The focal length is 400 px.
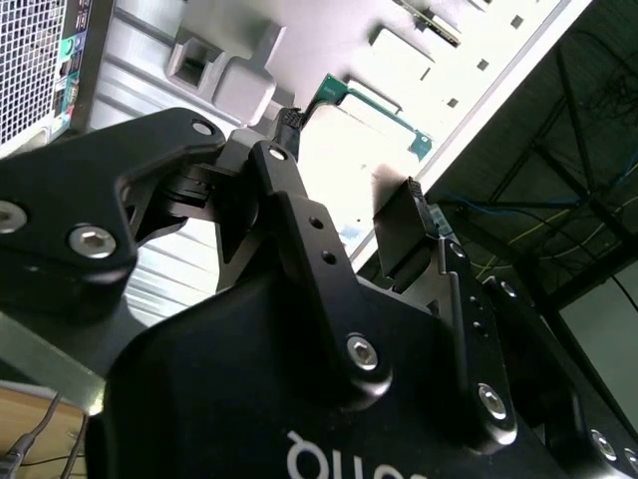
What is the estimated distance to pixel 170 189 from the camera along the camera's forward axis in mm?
104

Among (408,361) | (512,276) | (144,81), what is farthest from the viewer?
(512,276)

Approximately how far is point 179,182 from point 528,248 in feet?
5.462

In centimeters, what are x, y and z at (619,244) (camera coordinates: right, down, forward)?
(118.3, 2.7, 152.5)

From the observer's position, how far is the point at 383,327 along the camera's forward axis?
0.087 metres

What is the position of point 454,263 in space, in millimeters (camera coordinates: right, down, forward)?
(41, 8, 117)

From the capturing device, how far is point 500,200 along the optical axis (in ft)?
4.525

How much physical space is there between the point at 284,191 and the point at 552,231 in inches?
64.60

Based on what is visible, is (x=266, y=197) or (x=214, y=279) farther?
(x=214, y=279)

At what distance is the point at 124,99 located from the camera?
368mm

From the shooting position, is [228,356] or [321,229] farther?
[321,229]

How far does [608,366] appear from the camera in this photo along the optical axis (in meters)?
1.131

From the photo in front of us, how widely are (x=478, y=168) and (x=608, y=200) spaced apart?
0.527 metres

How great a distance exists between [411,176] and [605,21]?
1297 millimetres

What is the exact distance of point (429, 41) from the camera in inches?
12.97

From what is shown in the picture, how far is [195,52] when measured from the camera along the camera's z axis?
12.92 inches

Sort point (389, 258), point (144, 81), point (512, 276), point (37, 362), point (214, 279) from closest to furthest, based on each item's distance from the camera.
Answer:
point (37, 362), point (389, 258), point (144, 81), point (214, 279), point (512, 276)

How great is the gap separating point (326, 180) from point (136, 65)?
0.950ft

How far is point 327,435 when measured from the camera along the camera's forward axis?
0.062 m

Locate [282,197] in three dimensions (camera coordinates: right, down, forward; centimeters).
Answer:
(-0.8, -1.0, 9.3)

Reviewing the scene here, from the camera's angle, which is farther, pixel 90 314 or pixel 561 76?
pixel 561 76

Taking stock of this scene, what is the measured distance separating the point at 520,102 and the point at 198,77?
1.139 meters

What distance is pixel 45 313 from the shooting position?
6.1 cm
